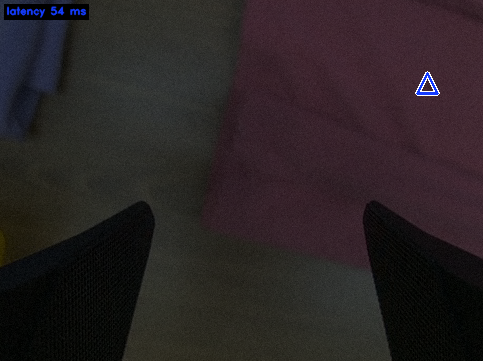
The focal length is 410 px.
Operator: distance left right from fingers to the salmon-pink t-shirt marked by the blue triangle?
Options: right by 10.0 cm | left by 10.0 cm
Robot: right by 10.0 cm
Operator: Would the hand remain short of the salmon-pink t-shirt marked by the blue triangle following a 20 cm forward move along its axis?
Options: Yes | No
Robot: No
